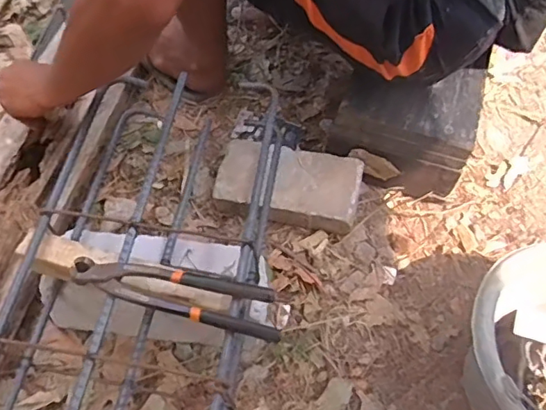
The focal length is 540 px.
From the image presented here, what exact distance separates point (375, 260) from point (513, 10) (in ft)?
1.202

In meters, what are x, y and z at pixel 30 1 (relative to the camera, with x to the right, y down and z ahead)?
(-0.450, -0.376, 0.999)

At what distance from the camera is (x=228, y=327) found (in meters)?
0.514

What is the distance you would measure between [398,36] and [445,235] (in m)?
0.325

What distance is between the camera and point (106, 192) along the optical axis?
2.632 ft

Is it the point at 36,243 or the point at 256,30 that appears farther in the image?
the point at 256,30

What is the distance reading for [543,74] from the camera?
97.5cm

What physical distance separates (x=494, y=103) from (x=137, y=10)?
0.678 metres

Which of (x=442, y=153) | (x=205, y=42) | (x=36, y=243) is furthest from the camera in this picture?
(x=205, y=42)

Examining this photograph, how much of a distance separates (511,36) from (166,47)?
50.5cm

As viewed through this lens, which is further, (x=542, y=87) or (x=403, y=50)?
(x=542, y=87)

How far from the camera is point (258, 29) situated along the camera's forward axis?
971 mm

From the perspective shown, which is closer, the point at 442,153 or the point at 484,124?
the point at 442,153

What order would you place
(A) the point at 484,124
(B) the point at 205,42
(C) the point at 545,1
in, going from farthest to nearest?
(A) the point at 484,124
(B) the point at 205,42
(C) the point at 545,1

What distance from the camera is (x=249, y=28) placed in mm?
974

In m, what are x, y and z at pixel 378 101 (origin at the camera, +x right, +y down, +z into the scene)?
(0.144, -0.141, 0.736)

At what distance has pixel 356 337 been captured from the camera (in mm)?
713

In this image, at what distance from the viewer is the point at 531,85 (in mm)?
961

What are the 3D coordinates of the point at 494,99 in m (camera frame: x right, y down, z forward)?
(0.385, -0.184, 0.935)

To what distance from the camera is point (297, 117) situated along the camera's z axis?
0.897 m

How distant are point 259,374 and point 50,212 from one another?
1.057ft

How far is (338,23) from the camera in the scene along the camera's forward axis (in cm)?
60.8

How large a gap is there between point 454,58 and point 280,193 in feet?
0.937
